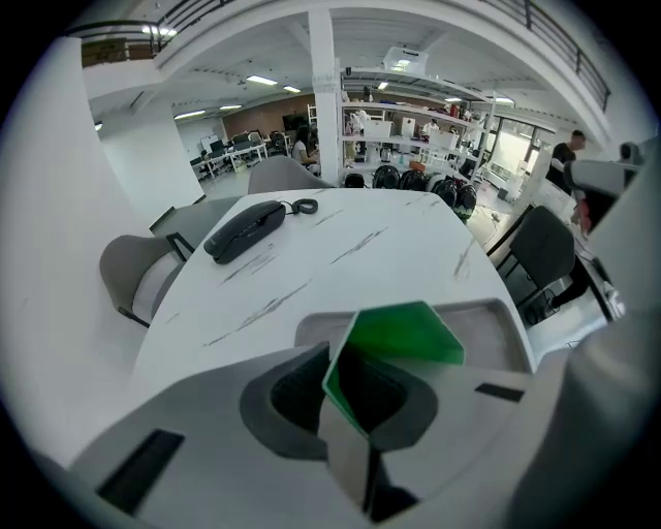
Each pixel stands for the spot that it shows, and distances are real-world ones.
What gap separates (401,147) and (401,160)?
13.324 ft

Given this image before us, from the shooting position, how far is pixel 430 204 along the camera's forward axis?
16.02 inches

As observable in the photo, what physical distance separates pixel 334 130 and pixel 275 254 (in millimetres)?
1965

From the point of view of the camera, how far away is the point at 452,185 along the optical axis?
140.4 centimetres

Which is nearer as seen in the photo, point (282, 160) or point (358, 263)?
point (358, 263)

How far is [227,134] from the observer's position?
403.3 centimetres

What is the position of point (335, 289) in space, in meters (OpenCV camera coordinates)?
(0.006, 0.038, 0.236)

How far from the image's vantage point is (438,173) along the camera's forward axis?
164.7 cm

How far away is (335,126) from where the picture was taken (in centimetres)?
144.7

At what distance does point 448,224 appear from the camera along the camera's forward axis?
1.108 ft

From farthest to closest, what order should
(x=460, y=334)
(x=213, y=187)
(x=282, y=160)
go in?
(x=213, y=187)
(x=282, y=160)
(x=460, y=334)

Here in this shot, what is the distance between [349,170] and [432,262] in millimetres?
2110

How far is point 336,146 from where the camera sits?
1.626 meters

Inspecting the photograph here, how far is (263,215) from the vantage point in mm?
303

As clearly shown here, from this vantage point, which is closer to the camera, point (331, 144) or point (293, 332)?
point (293, 332)

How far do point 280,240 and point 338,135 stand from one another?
1.985 meters

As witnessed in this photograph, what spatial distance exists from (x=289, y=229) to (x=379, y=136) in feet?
6.485

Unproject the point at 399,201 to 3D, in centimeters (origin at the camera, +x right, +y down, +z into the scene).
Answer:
(19.8, -18.6, 41.5)

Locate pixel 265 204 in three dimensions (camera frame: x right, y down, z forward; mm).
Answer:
(-143, -135, 313)

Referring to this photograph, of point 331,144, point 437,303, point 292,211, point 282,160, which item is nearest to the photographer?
point 437,303

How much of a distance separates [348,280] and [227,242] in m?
0.234

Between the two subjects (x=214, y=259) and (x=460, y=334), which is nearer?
(x=460, y=334)

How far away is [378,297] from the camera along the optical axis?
224mm
